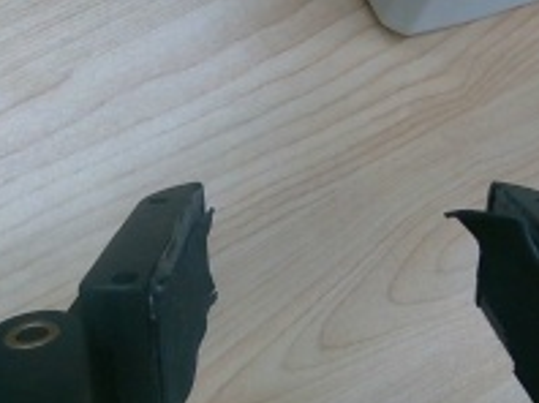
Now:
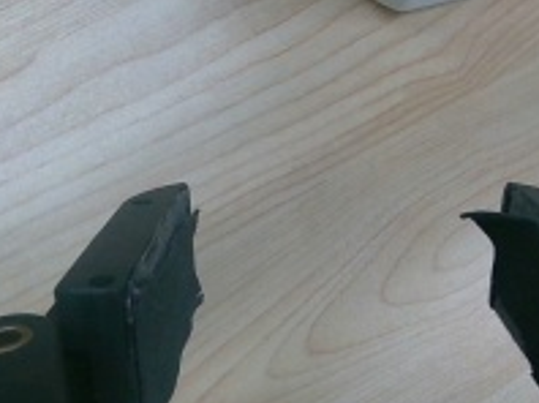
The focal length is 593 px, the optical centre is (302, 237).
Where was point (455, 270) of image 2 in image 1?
[457, 273]
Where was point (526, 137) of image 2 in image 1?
[523, 150]
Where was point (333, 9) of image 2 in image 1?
[344, 32]
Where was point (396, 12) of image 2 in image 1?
[402, 36]
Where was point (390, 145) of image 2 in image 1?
[397, 157]
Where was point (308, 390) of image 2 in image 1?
[321, 383]
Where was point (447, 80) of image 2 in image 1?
[450, 97]
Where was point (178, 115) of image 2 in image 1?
[202, 127]
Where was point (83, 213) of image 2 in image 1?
[113, 216]
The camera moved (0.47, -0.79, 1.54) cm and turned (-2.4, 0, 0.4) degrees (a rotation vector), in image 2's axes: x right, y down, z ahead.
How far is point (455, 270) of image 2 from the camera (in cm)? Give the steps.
In image 1: (457, 273)
Lens distortion: small
Without the rotation = (457, 273) rotated by (2.4, 0, -0.4) degrees = (457, 247)
Shift in y = 247 − 270 = -23 px
Pixels from centre = 247 − 237 = 10 px
Depth = (focal length × move down − pixels from centre × move ahead) / shift = (593 × (-0.79) − 10 × 1.54) / (-23) = (-468.47 − 15.4) / (-23) = -483.87 / (-23) = 21.0 cm
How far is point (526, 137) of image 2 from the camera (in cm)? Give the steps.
In image 1: (523, 150)
Lens distortion: small
Without the rotation = (523, 150) rotated by (2.4, 0, -0.4) degrees = (524, 123)
Shift in y = 123 − 137 = -14 px
Pixels from centre = 123 − 237 = -114 px
Depth = (focal length × move down − pixels from centre × move ahead) / shift = (593 × (-0.79) − (-114) × 1.54) / (-14) = (-468.47 − (-175.56)) / (-14) = -292.91 / (-14) = 20.9 cm
